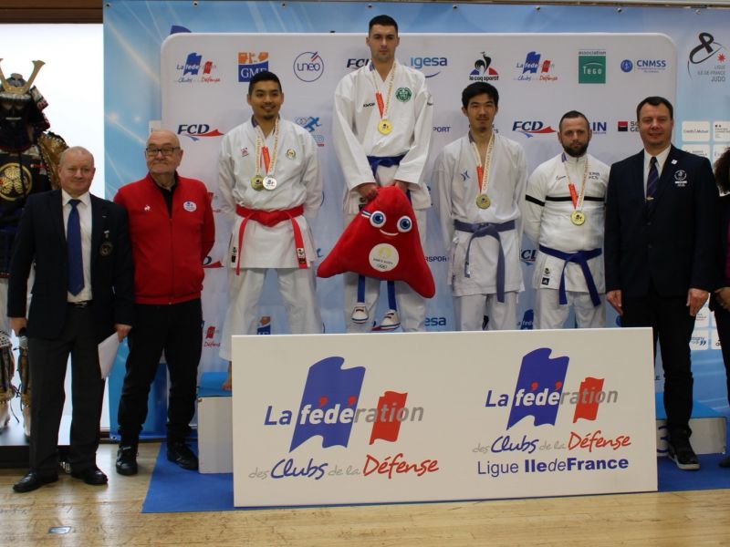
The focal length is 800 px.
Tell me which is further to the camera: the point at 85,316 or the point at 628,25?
the point at 628,25

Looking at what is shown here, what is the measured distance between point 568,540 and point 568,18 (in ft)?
10.7

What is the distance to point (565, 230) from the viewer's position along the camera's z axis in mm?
4273

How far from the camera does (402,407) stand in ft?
11.0

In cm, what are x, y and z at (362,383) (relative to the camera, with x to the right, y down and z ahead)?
(-1, 46, 336)

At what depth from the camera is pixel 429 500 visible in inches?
134

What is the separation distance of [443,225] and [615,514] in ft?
5.96

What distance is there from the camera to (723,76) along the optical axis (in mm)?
5117

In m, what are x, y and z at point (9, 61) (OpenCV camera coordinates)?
(-2.20, -1.31, 4.97)

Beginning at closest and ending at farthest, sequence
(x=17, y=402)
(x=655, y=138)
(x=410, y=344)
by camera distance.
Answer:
(x=410, y=344), (x=655, y=138), (x=17, y=402)

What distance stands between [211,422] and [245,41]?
2177mm

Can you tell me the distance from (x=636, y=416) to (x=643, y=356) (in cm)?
26

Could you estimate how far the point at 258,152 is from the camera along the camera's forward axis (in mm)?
4242

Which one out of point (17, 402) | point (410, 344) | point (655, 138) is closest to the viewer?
point (410, 344)

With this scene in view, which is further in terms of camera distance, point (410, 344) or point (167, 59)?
point (167, 59)

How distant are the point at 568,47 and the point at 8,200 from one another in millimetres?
3259

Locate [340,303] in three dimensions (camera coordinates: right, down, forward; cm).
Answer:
(-15, 18, 484)

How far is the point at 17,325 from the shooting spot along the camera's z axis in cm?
362

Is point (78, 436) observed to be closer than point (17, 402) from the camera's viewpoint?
Yes

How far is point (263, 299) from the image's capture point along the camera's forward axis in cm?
479

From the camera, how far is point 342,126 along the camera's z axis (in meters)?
4.28

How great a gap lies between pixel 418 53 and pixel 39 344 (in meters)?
2.64

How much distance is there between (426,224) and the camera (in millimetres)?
4629
